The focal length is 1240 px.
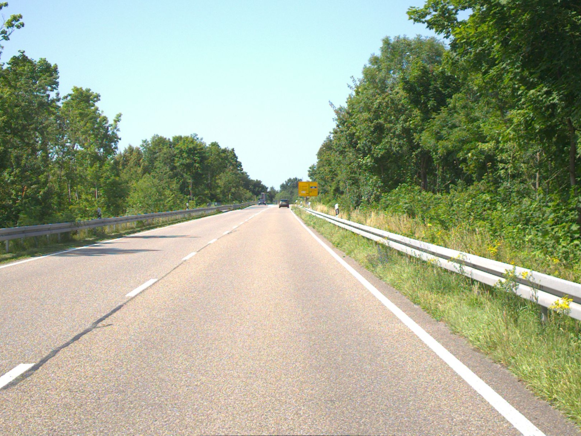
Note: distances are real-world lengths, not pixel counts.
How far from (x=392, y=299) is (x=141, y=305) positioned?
373 centimetres

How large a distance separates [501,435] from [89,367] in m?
4.41

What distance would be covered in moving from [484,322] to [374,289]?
7382mm

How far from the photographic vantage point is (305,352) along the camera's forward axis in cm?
1230

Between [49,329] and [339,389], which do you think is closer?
[339,389]

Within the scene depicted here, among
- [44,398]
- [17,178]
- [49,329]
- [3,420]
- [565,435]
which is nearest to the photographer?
[565,435]

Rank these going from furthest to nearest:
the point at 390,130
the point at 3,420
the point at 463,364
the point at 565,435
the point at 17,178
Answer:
1. the point at 390,130
2. the point at 17,178
3. the point at 463,364
4. the point at 3,420
5. the point at 565,435

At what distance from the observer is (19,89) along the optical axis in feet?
187

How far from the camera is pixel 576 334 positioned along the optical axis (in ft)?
32.4

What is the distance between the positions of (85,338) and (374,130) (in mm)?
58352

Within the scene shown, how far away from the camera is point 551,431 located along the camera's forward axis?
817 cm

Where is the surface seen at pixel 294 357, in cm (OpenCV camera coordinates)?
(4, 132, 1184)

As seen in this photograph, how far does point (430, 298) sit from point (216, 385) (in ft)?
25.2

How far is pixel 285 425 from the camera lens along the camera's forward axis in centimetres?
835

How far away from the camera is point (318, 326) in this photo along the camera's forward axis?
48.0ft

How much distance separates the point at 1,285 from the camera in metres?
21.3

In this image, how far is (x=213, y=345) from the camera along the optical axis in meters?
12.7

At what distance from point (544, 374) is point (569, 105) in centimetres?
1699

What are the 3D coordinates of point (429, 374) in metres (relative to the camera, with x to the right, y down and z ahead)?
(1.20, 1.33, 10.72)

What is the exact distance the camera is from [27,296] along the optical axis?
1903 centimetres

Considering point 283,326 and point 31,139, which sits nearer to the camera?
point 283,326

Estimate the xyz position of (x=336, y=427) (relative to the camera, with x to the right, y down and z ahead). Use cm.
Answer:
(30, 139, 832)

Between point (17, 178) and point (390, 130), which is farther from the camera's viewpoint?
point (390, 130)
